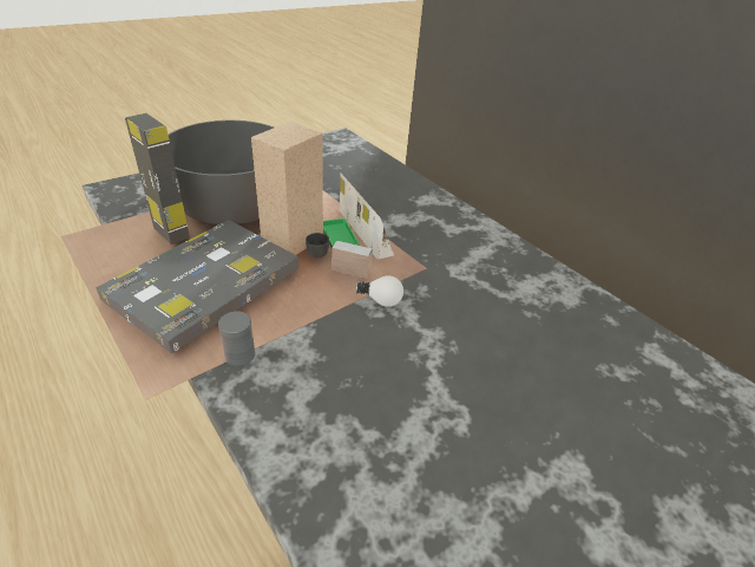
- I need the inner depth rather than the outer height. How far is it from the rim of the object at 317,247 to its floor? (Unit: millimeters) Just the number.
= 17
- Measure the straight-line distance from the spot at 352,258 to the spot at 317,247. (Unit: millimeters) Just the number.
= 59
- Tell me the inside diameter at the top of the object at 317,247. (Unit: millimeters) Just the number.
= 31
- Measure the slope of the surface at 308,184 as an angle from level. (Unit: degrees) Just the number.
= 90
